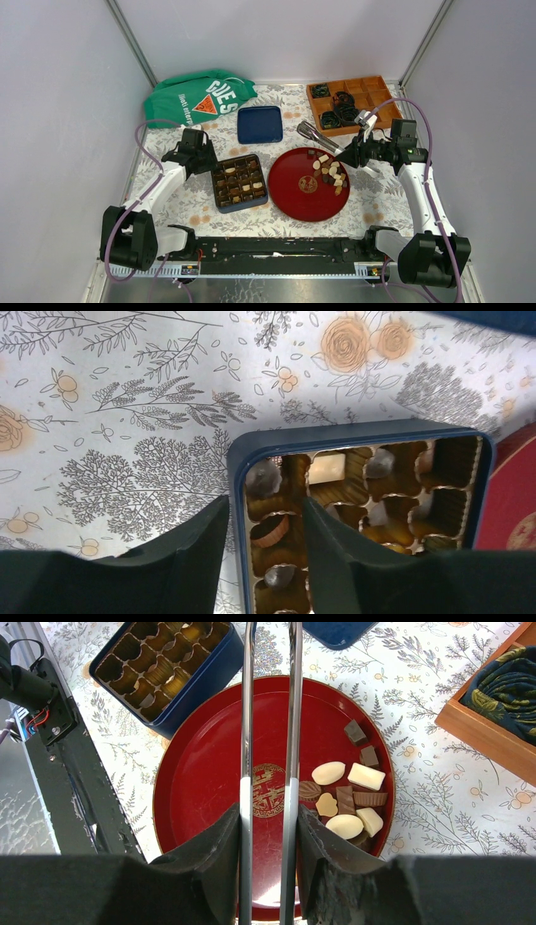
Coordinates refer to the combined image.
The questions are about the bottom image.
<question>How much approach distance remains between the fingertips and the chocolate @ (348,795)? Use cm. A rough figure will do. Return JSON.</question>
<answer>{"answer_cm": 10}</answer>
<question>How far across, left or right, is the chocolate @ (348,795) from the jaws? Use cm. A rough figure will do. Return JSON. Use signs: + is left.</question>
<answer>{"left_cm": -9}</answer>
